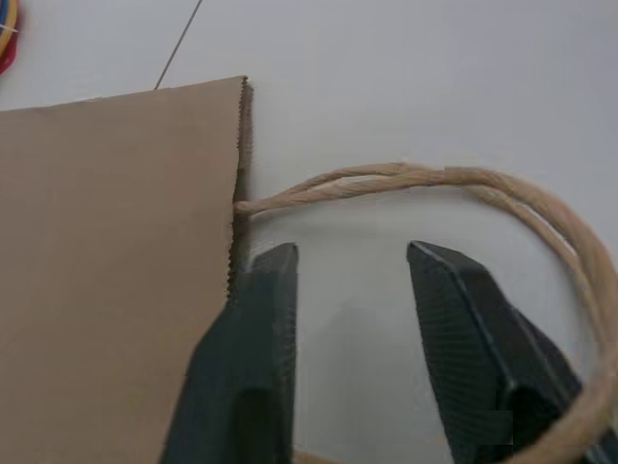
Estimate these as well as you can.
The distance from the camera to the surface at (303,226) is 12.8cm.
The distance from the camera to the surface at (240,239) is 14.8cm.
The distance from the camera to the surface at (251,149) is 15.1cm.
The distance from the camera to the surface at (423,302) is 9.1cm.
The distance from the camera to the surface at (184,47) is 19.8cm.
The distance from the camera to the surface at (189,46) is 19.6cm.
